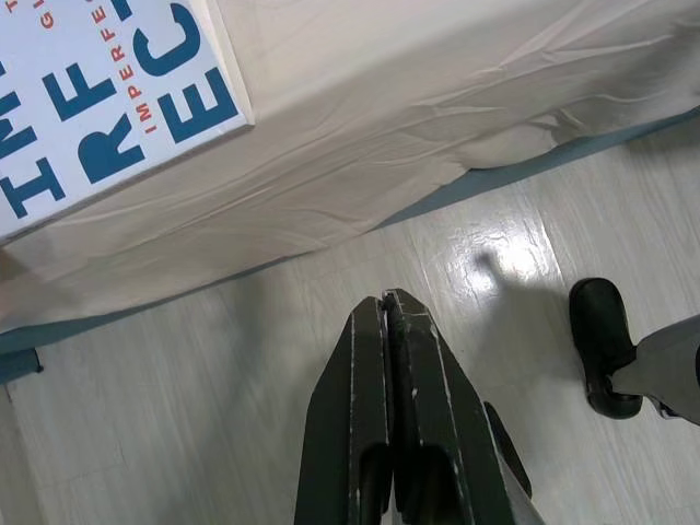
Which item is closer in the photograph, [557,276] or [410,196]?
[410,196]

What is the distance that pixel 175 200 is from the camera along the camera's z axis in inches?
10.88

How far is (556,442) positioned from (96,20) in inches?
27.57

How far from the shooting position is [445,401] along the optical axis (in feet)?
0.23

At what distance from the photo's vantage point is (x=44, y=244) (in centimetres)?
28.7

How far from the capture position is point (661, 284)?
616 mm

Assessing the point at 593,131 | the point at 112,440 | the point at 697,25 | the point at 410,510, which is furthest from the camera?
the point at 112,440

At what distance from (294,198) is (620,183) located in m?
0.53

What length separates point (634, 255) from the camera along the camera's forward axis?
0.62 metres

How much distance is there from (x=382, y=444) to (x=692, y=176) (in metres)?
0.75

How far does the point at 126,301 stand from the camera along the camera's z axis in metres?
0.46

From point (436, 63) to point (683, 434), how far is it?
662 mm

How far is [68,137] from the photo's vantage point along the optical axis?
0.24 metres

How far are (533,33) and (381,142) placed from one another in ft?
0.33

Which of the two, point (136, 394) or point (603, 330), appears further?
point (136, 394)

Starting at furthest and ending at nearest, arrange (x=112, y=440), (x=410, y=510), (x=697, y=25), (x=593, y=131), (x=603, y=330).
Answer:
(x=112, y=440), (x=603, y=330), (x=593, y=131), (x=697, y=25), (x=410, y=510)

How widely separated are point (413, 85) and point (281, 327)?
1.681 ft

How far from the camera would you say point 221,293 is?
2.292 feet

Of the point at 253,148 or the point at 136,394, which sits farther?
the point at 136,394

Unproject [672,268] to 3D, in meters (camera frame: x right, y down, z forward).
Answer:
(0.455, 0.015, 0.616)

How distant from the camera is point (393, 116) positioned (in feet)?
0.82

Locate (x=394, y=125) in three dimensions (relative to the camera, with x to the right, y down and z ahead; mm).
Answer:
(25, -78, 258)

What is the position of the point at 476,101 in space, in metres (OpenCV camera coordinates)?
(0.073, -0.092, 0.256)
